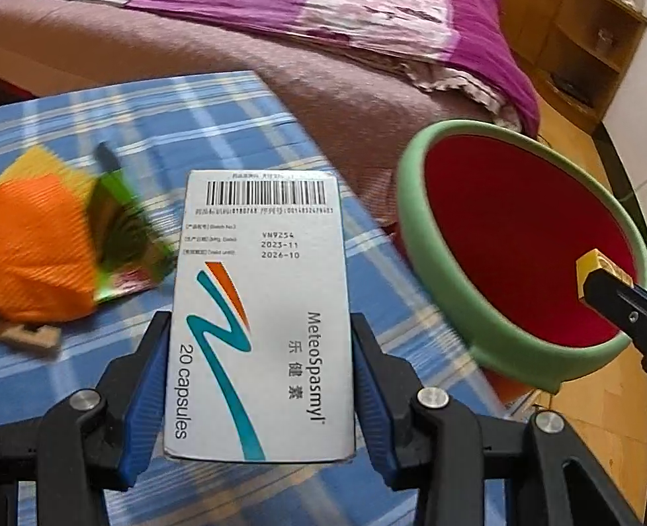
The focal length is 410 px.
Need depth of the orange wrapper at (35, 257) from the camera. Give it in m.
0.171 metres
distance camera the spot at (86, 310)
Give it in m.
0.183 metres
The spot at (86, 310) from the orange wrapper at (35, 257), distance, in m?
0.040 metres
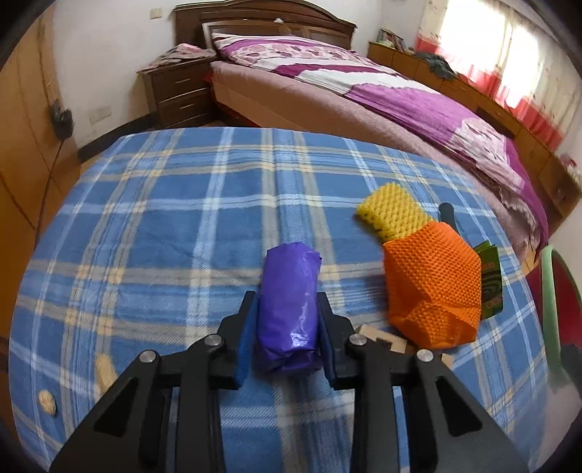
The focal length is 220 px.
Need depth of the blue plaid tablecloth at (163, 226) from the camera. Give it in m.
0.153 metres
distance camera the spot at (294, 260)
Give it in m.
0.122 metres
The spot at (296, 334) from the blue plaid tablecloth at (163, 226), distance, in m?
0.128 metres
